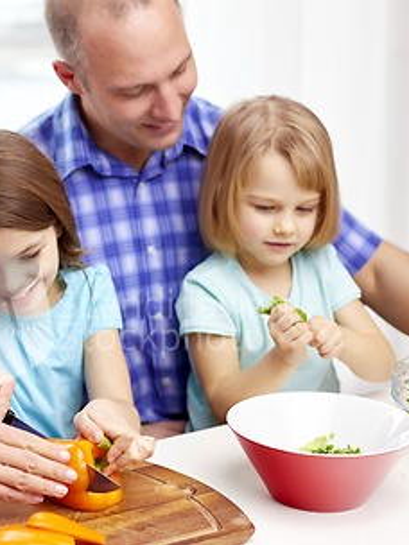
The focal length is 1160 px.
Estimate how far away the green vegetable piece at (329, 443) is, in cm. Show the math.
Edges: (299, 448), (361, 448)
Real size: about 7.0 cm
Size in pixels = 361 - 299 = 62 px
Distance from the camera = focal length * real size / size in pixels = 1160 * 7.0 / 62 = 131.0 cm
